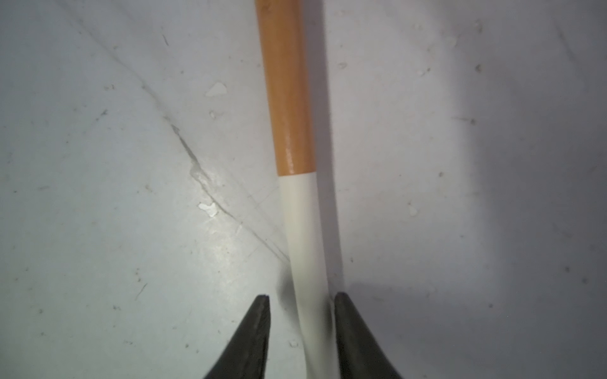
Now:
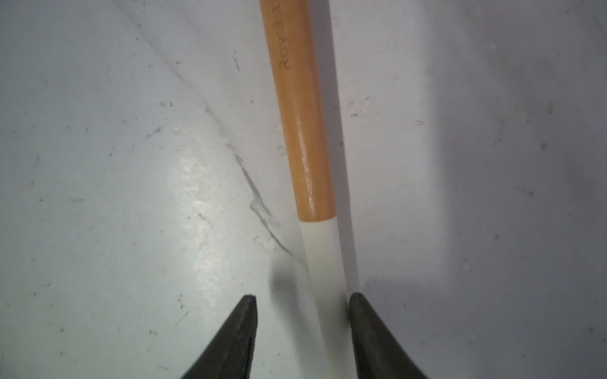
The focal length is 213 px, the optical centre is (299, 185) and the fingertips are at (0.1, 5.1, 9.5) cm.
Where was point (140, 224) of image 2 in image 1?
[97, 203]
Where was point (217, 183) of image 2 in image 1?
[159, 154]
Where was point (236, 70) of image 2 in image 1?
[165, 45]
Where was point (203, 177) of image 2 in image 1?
[145, 151]
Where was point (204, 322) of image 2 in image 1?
[161, 293]
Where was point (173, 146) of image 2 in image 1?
[118, 125]
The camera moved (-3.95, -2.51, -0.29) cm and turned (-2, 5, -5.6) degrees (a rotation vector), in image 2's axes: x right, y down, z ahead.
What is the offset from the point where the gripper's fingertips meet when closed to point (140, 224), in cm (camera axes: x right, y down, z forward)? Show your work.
Match in image 1: (97, 203)
Lens distortion: small
Corrected for the turn = (97, 203) rotated by (2, -5, 5.6) degrees = (58, 174)
Shift in x = 58 - 140 = -82 px
Pixels from centre = 58 - 299 = -241 px
Depth = (focal length * move right - pixels from centre * move ahead) / shift = (213 * (-3.95) - (-241) * (-0.29)) / (-82) = (-841.35 - 69.89) / (-82) = -911.24 / (-82) = 11.1 cm
Right of the camera = (x - centre x) * depth / focal length = (140 - 299) * 11.1 / 213 = -8.3 cm
Down from the camera = (y - centre y) * depth / focal length = (224 - 185) * 11.1 / 213 = 2.0 cm
Offset = (right, down, depth) - fingertips = (-8.3, 2.0, 11.1) - (0.1, 5.1, 9.5) = (-8.4, -3.1, 1.6) cm
Would closing now pinch that exact spot? no
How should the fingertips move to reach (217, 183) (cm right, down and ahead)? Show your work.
Match in image 1: (159, 154)
Lens distortion: small
Corrected for the turn = (159, 154) rotated by (2, -5, 5.6) degrees = (134, 129)
Shift in x = 134 - 217 = -83 px
Pixels from centre = 134 - 299 = -165 px
Depth = (focal length * move right - pixels from centre * move ahead) / shift = (213 * (-3.95) - (-165) * (-0.29)) / (-83) = (-841.35 - 47.85) / (-83) = -889.2 / (-83) = 10.7 cm
Right of the camera = (x - centre x) * depth / focal length = (217 - 299) * 10.7 / 213 = -4.1 cm
Down from the camera = (y - centre y) * depth / focal length = (183 - 185) * 10.7 / 213 = -0.1 cm
Offset = (right, down, depth) - fingertips = (-4.1, -0.1, 10.7) - (0.1, 5.1, 9.5) = (-4.2, -5.2, 1.2) cm
Would closing now pinch that exact spot? no
